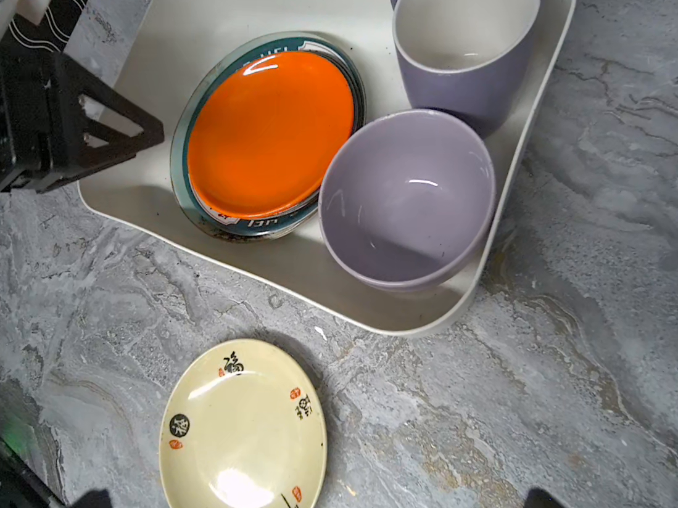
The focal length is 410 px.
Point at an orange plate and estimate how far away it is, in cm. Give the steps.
Location: (268, 135)
Endpoints: (221, 212), (316, 54)
Span in pixels = √((316 - 221)² + (212 - 54)²) = 184 px
Real span ≈ 16.1 cm
Distance = focal length × real span / span in pixels = 410 × 16.1 / 184 = 35.9 cm
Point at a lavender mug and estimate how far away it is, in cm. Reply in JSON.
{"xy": [465, 7], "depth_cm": 29.3}
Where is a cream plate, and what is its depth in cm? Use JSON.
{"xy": [243, 438], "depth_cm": 34.2}
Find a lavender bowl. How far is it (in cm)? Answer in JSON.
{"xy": [407, 194], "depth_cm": 31.4}
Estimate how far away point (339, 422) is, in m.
0.318
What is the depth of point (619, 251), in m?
0.272
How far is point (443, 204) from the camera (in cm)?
30.3
